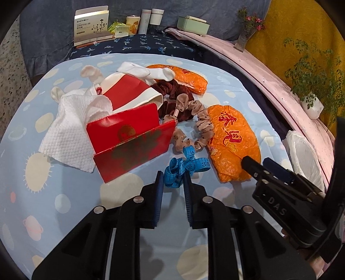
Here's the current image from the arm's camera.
Prompt: I'd like the distance from the camera to the spot at <158, 95>. Give it in cm. A rough figure will do. Write numbers in words.
Response: Sixteen centimetres

Prompt: If I drew a straight line from the blue measuring tape at <187, 165> to the large orange bag at <233, 140>, how long would it be (cm)? A rough figure will do. Write numbers in words.
Response: Ten centimetres

Prompt: The blue measuring tape at <187, 165> or the spot at <213, 148>: which one is farther away from the camera?
Response: The spot at <213, 148>

Prompt: The large orange bag at <233, 140> — depth (cm)? A rough figure will do. Write numbers in words.
Response: Eighteen centimetres

Prompt: For the spot at <164, 150> and the red folded card at <131, 142>, which is farther from the camera?
Response: The spot at <164, 150>

